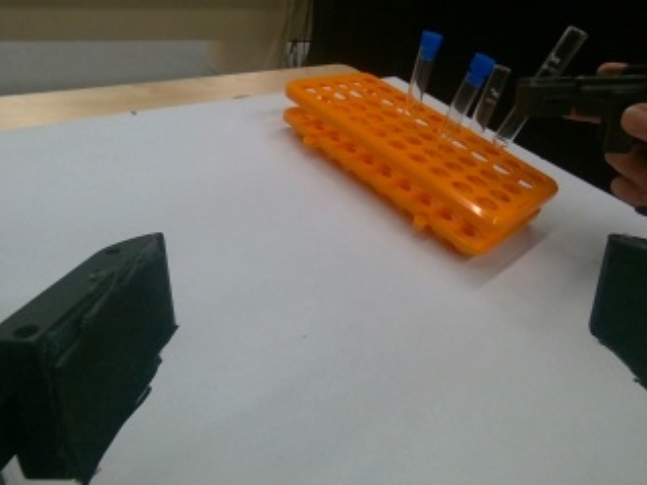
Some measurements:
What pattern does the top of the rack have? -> Rows of holes
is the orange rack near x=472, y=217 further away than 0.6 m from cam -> No
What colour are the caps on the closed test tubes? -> The caps are blue.
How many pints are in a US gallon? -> There are eight pints in a US gallon.
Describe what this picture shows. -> A plastic rack holding a few clear test tubes sits on a white surface, with dark gripper fingers at the edges of the view and a hand with a dark tool at the right.
